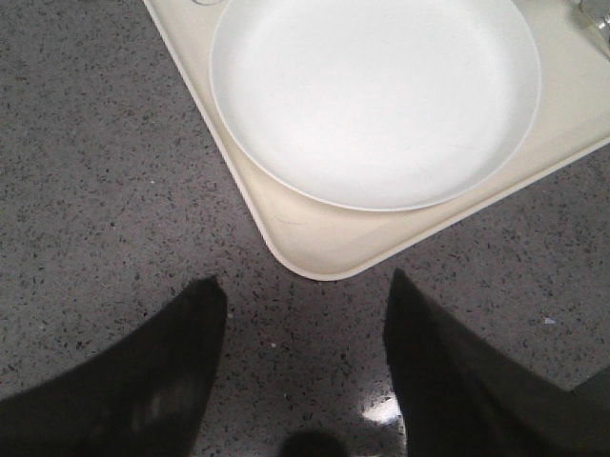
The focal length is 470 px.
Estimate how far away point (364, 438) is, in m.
0.213
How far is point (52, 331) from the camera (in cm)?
23.0
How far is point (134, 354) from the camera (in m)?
0.080
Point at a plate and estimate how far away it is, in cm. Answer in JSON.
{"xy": [384, 105], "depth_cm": 27.5}
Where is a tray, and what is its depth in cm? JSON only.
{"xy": [322, 242], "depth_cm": 24.6}
